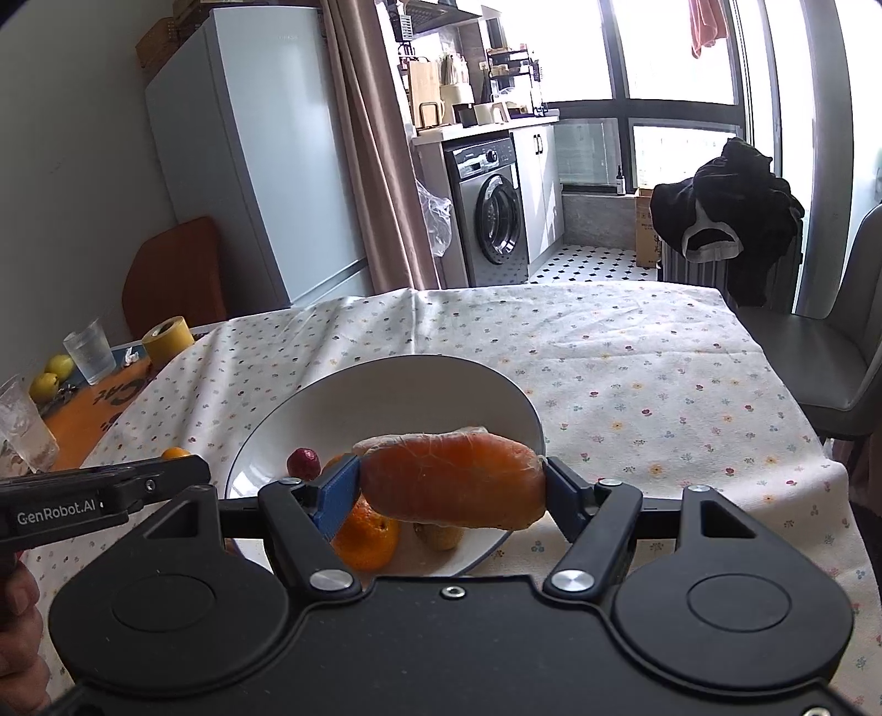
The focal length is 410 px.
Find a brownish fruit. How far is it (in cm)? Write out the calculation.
Position in the image: (439, 537)
Edges: (418, 537), (461, 540)
Apparent size = √((461 - 418)² + (540 - 537)²) = 43 px
Actual size ≈ 2.2 cm
Distance = focal length × actual size / apparent size = 410 × 2.2 / 43 = 21.0 cm
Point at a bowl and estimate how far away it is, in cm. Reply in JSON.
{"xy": [386, 380], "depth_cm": 31.8}
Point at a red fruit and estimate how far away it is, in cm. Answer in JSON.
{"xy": [304, 463], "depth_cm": 26.0}
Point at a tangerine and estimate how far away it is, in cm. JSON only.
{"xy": [367, 540], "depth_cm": 18.9}
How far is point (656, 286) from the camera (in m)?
0.44
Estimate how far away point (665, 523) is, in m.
0.08
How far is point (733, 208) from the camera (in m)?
0.81
